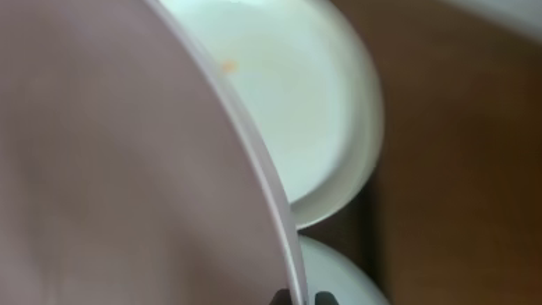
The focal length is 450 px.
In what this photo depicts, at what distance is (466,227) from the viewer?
0.386m

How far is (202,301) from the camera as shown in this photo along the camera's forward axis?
12.4cm

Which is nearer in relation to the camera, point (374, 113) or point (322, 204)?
point (322, 204)

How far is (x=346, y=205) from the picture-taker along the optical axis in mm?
339

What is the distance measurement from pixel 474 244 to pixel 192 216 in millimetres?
333

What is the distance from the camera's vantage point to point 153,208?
0.430ft

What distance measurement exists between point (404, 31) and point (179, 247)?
1.282 ft

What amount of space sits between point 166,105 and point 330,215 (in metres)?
0.227

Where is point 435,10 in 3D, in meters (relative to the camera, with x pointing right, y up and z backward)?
(0.183, 0.158, -0.489)

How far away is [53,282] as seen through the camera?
15.2 cm

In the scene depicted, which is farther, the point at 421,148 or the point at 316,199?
the point at 421,148

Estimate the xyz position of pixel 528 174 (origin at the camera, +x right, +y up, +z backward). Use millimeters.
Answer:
(270, -23, -454)

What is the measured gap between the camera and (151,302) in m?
0.134

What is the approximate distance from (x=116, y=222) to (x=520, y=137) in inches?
18.19

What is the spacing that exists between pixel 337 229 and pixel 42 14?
24.6 centimetres

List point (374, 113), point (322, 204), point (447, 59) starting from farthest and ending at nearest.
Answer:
point (447, 59), point (374, 113), point (322, 204)

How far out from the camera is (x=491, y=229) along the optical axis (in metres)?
0.400

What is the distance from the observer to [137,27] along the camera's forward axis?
0.400 ft

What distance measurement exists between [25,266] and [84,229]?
0.093 ft

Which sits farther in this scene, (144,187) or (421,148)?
(421,148)

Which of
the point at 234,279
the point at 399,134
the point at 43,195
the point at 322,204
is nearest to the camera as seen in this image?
the point at 234,279

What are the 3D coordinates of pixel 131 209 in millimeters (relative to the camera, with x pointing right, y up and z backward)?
(-41, -17, -136)

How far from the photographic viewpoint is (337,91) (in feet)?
1.161
